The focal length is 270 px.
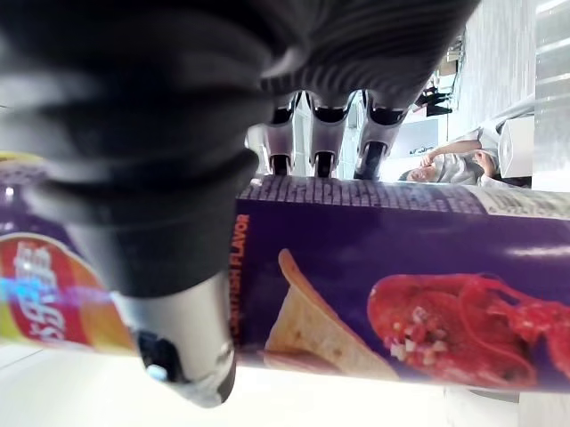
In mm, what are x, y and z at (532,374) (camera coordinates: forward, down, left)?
(85, 49, -82)

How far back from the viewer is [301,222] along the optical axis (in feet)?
0.30

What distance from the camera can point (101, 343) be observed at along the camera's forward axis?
0.312 feet

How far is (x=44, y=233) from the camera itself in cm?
8.7

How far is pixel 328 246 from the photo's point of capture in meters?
0.09

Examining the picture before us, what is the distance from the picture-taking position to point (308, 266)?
0.09 m

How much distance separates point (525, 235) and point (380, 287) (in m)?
0.05

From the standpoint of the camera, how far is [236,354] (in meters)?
0.09

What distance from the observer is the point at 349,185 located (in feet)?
0.36

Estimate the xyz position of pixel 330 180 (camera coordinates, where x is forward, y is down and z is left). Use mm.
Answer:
(109, -18, -22)

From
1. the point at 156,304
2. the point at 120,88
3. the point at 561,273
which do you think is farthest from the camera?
the point at 561,273

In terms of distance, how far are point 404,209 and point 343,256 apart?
0.03 metres

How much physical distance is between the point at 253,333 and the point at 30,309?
0.251 ft

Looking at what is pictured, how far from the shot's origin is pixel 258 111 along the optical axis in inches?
2.26

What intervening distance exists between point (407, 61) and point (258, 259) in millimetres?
70

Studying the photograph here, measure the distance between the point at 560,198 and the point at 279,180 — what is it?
10.8 cm

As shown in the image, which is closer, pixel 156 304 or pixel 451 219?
pixel 156 304

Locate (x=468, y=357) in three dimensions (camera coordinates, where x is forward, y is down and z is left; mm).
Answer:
(85, 42, -60)

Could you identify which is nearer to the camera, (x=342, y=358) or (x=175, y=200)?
(x=175, y=200)

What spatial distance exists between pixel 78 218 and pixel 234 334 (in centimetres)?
6.1

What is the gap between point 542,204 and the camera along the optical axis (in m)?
0.10

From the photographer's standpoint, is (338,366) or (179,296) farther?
(338,366)

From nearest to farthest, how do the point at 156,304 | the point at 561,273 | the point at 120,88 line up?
the point at 120,88 → the point at 156,304 → the point at 561,273
